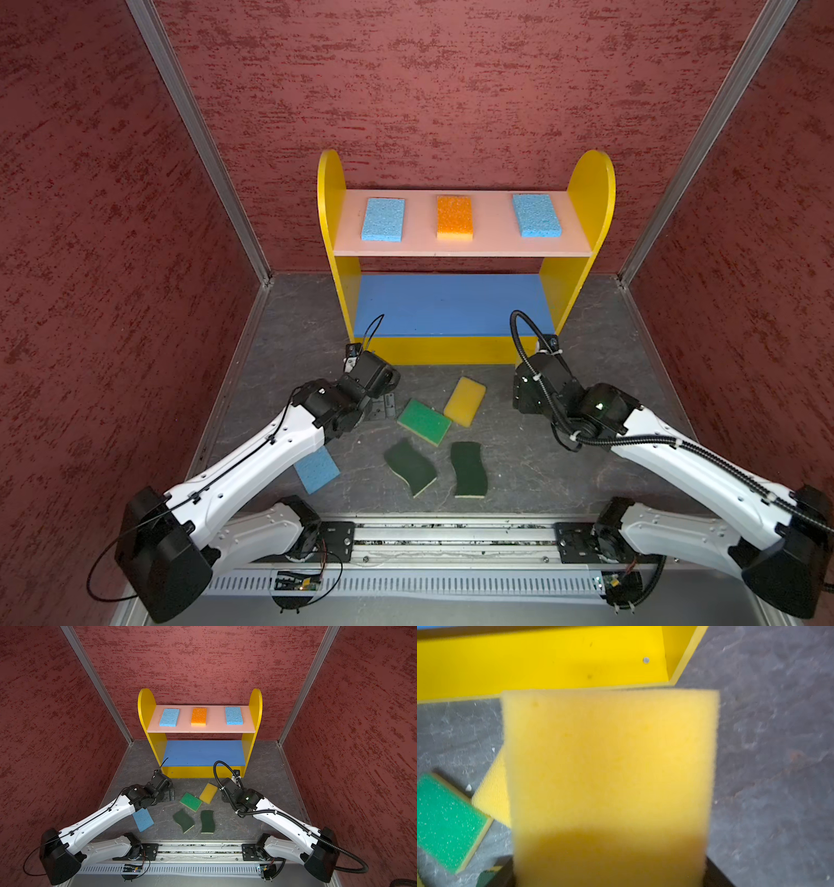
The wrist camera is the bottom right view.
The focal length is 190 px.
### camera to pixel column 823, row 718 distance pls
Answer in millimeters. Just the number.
290

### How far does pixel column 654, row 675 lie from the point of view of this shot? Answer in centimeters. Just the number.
27.5

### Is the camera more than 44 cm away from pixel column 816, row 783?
no

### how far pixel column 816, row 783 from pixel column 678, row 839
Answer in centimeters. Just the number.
31.0

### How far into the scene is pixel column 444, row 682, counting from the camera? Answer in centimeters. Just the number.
25.6

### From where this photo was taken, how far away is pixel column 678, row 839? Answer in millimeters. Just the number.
66

